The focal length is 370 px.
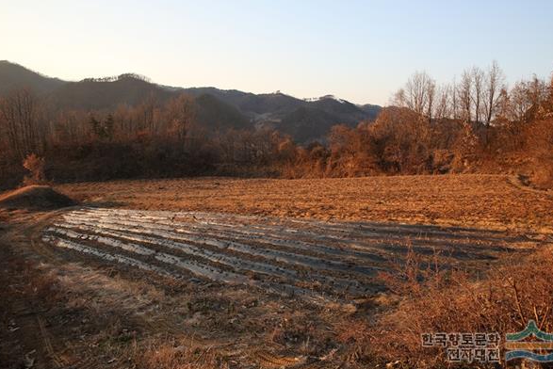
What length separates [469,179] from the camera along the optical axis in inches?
1062

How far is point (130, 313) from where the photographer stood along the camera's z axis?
8.38 meters

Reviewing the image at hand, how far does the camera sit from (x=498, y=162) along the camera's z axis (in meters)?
32.1

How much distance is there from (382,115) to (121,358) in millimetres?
41631

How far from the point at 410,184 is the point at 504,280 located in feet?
72.3

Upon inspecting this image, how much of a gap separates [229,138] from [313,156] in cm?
1545

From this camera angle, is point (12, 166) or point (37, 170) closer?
point (37, 170)

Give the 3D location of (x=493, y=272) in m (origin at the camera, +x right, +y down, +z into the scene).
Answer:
(4.76, 1.94, 8.05)

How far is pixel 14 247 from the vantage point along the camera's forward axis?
1573 centimetres

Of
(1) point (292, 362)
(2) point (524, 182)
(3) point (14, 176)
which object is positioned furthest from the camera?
(3) point (14, 176)

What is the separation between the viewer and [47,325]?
814 centimetres

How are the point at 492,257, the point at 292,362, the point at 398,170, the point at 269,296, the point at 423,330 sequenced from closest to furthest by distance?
the point at 423,330
the point at 292,362
the point at 269,296
the point at 492,257
the point at 398,170

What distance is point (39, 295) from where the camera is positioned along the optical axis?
995cm

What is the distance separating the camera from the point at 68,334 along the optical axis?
7.61 metres

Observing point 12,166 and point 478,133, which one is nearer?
point 478,133

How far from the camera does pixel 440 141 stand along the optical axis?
40.6m

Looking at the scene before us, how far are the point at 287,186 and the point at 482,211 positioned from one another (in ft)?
58.0

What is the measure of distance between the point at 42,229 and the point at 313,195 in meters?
16.0

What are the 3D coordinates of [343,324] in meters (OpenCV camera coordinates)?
(1.29, 2.69, 7.06)

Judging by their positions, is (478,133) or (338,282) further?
(478,133)

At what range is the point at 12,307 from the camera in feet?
30.4

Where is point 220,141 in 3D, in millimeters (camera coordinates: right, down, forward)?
(-8134, -6278, 54022)

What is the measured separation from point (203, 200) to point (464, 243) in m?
18.4
